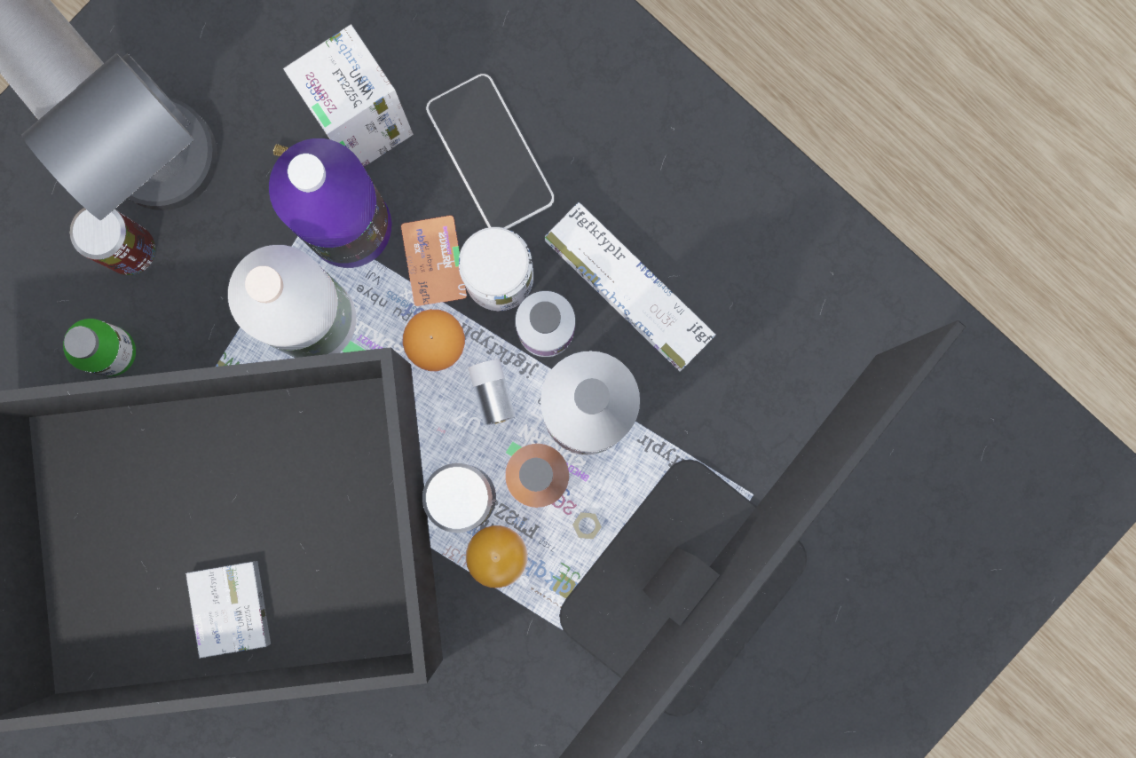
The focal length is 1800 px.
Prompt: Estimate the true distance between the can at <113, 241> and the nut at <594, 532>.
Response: 0.55 m

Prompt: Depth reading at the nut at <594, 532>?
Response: 1.80 m

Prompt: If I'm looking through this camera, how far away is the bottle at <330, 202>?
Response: 1.57 m

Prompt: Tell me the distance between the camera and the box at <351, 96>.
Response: 1.64 m

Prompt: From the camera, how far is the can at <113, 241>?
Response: 1.70 m

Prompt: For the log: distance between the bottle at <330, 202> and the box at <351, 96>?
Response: 0.12 m

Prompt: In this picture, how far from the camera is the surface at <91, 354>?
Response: 1.72 m

